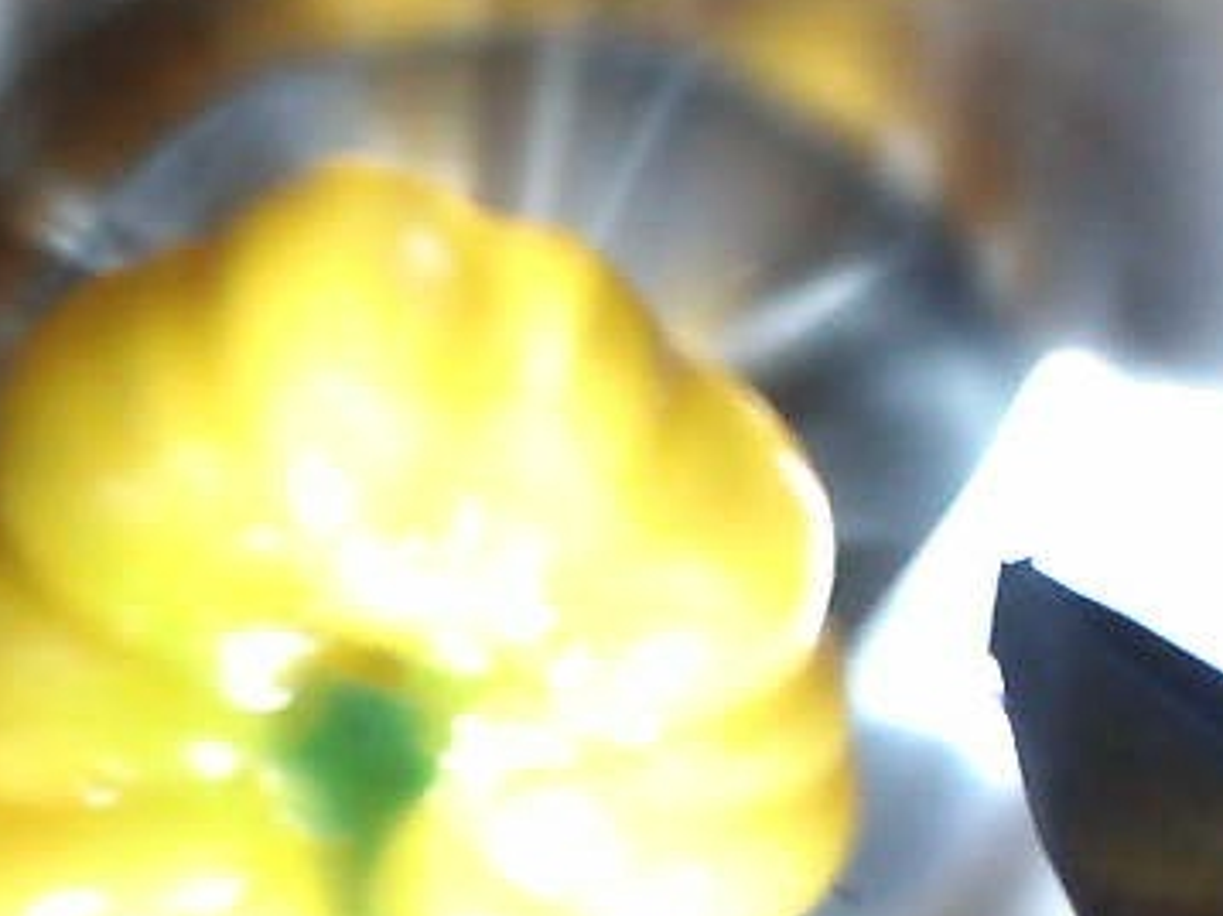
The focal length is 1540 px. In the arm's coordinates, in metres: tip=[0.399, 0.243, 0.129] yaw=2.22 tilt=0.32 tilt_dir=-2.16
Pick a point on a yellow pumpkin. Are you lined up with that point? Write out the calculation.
Yellow pumpkin: at (380, 767)
Going straight down, the gripper lands at: (436, 615)
Offset right in the picture ≈ -0.003 m
Offset up in the picture ≈ -0.008 m
Picture right, in the arm's axes = (cos(yaw), sin(yaw)) = (cos(2.22), sin(2.22)) = (-0.605, 0.797)
Picture up, in the arm's axes = (-sin(yaw), cos(yaw)) = (-0.797, -0.605)
Move = offset right × picture right + offset up × picture up = -0.003 × (-0.605, 0.797) + (-0.008) × (-0.797, -0.605) = (0.008, 0.002) m
Goal = tip + move = (0.399, 0.243) + (0.008, 0.002) = (0.407, 0.245) m
Length of the move = √(0.008² + 0.002²) = 0.008 m
Lined up (within 0.02 m)? 0.008 < 0.02, so yes
